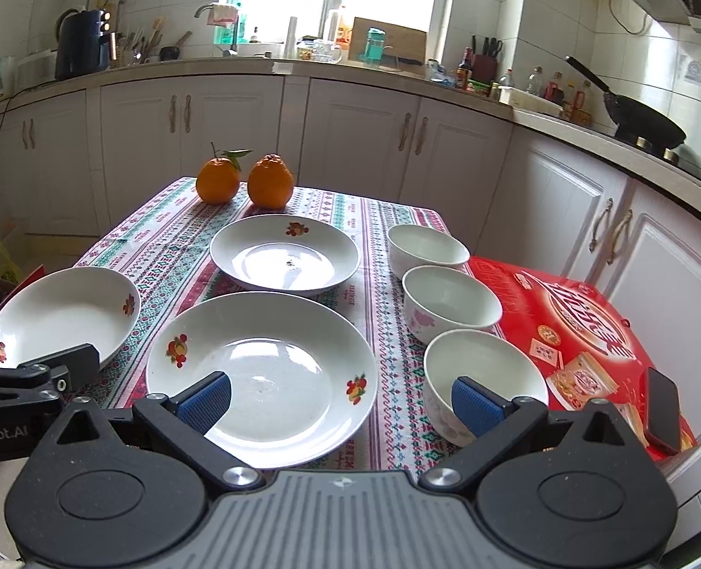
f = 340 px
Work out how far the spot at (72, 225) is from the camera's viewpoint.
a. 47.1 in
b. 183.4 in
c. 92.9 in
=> a
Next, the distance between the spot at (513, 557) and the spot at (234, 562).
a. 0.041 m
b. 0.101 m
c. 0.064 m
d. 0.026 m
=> a
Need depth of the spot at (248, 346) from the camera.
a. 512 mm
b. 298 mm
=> b
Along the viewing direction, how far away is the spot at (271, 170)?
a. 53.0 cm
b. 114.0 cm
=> a
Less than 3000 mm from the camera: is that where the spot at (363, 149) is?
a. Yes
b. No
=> a
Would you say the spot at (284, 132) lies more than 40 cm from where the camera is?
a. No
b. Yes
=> b
